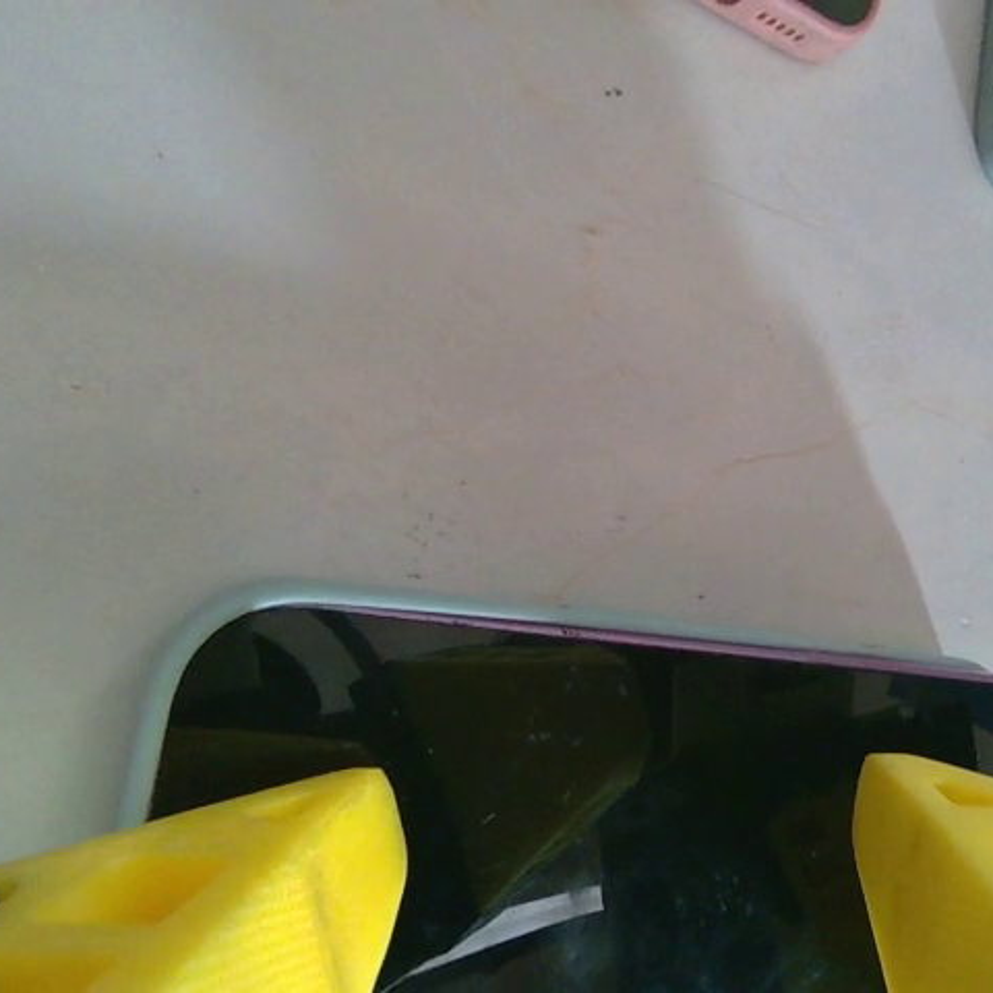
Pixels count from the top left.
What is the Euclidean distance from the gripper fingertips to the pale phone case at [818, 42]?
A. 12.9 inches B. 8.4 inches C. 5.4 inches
C.
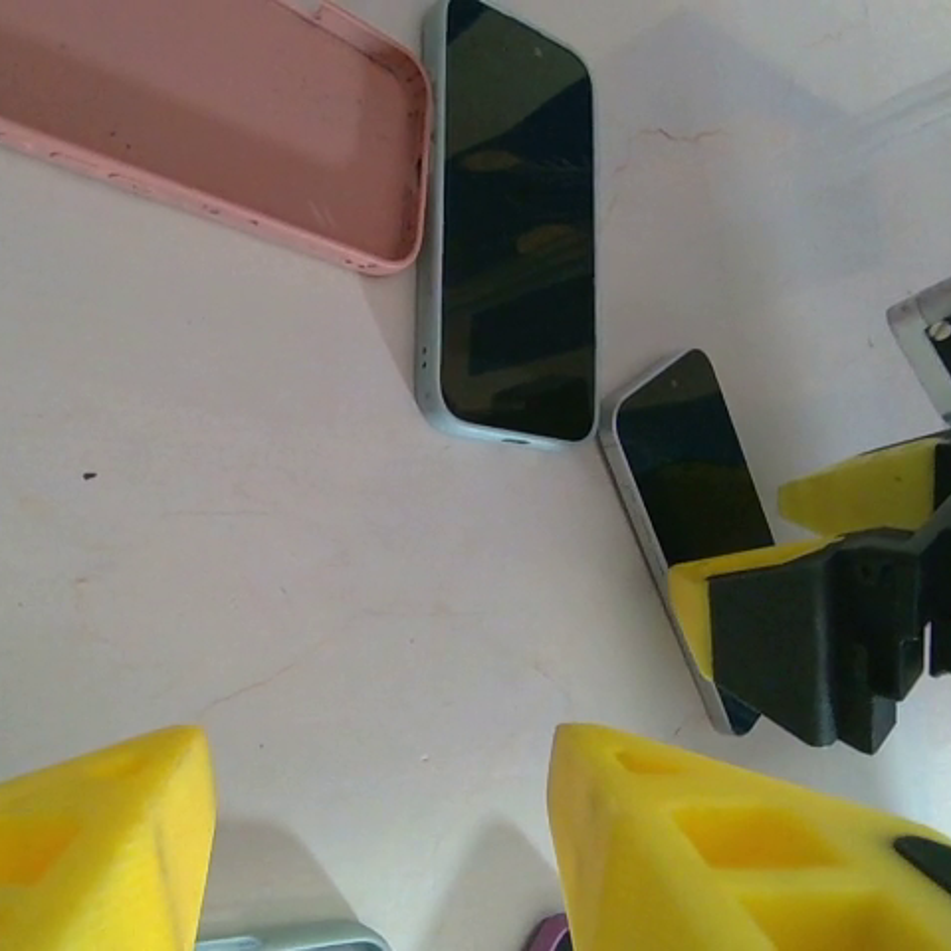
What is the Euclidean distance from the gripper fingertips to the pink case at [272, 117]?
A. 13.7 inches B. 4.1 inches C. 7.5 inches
C.
